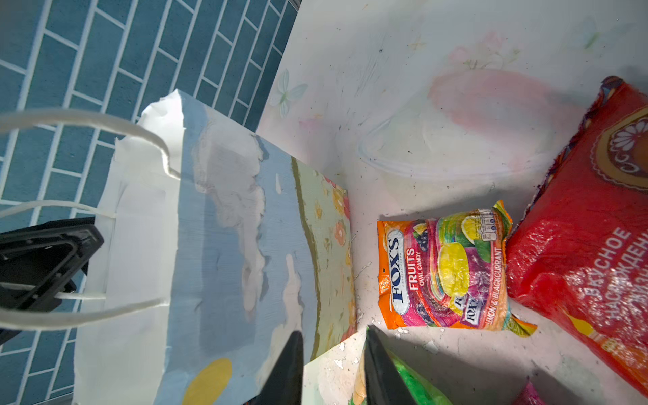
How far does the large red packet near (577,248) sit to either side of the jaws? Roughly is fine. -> Right by 192mm.
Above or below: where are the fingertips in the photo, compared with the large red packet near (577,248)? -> Below.
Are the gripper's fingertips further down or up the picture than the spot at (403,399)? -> Up.
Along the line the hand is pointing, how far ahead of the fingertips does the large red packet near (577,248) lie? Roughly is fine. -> ~84mm.
